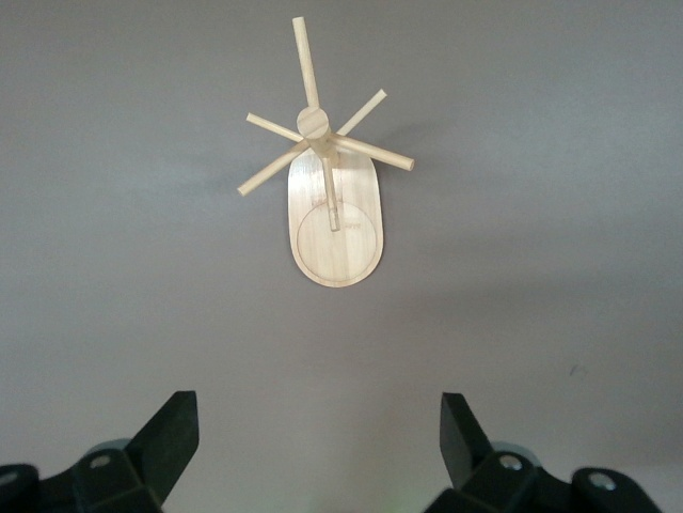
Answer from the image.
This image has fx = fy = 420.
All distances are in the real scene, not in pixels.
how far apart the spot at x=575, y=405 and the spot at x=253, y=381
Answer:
51.5 centimetres
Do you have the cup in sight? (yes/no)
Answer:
No
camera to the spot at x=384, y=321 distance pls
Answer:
63.9 centimetres
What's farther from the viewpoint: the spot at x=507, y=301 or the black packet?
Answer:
This photo doesn't show any black packet.
